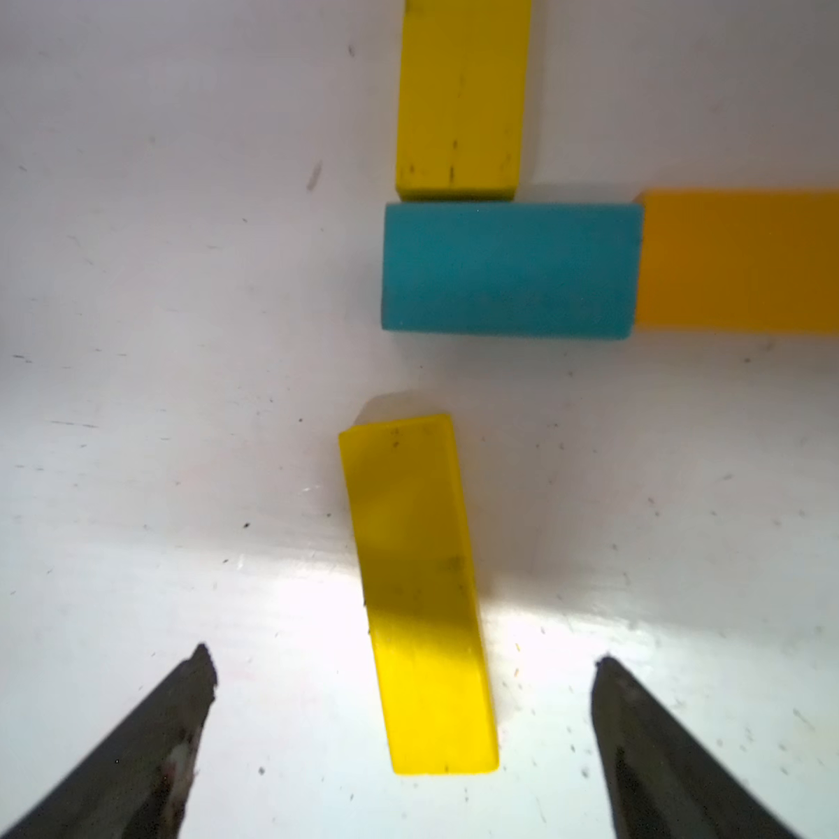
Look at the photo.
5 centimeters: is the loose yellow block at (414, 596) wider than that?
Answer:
no
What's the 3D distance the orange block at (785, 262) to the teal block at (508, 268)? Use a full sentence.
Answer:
A string stretched from the orange block at (785, 262) to the teal block at (508, 268) would measure 6.0 centimeters.
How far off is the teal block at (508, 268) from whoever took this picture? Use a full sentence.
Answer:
The teal block at (508, 268) sits 11.3 centimeters from the camera.
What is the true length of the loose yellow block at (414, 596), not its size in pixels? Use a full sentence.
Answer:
The estimate for the length of the loose yellow block at (414, 596) is 9.3 centimeters.
